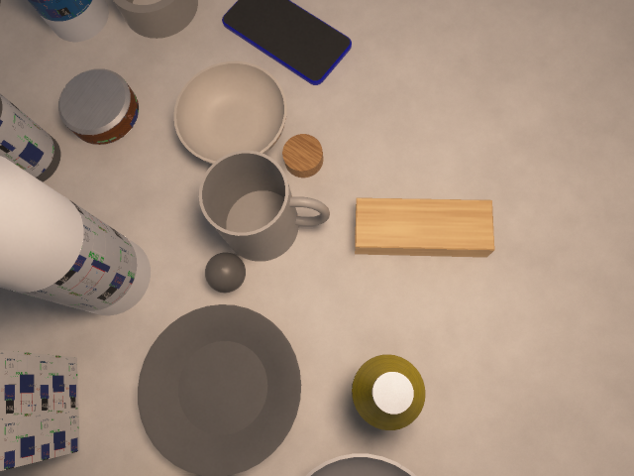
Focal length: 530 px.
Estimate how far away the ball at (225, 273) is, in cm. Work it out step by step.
Physical size ≈ 4.1 cm
Edges: (225, 252), (225, 292)
Size in the image = 292 − 252 = 40 px
Distance = focal length × physical size ÷ size in the image = 530 × 4.1 ÷ 40 = 54.3 cm
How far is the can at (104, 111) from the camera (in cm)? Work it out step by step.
Physical size ≈ 8.8 cm
Edges: (72, 79), (126, 134)
Size in the image = √((126 − 72)² + (134 − 79)²) = 77 px
Distance = focal length × physical size ÷ size in the image = 530 × 8.8 ÷ 77 = 60.6 cm
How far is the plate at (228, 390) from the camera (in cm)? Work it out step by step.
Physical size ≈ 16.4 cm
Edges: (138, 390), (300, 390)
Size in the image = 300 − 138 = 162 px
Distance = focal length × physical size ÷ size in the image = 530 × 16.4 ÷ 162 = 53.7 cm
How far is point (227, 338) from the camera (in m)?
0.562
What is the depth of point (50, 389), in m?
0.509
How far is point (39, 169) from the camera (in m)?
0.606
